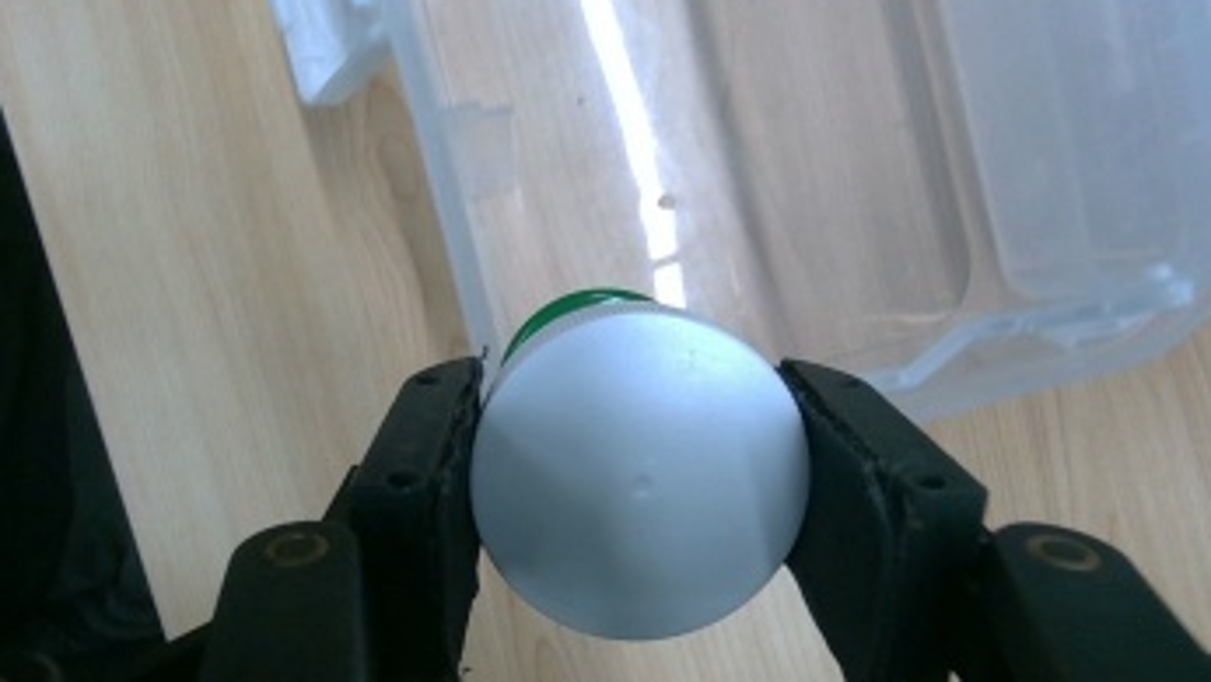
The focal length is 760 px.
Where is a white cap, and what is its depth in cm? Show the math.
Location: (638, 456)
Endpoints: (474, 472), (806, 472)
Span in pixels = 806 - 474 = 332 px
Real span ≈ 3.8 cm
Distance = focal length · real span / span in pixels = 760 · 3.8 / 332 = 8.7 cm
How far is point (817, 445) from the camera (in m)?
0.086
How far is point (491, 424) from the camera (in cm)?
8.4
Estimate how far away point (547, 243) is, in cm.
27.9
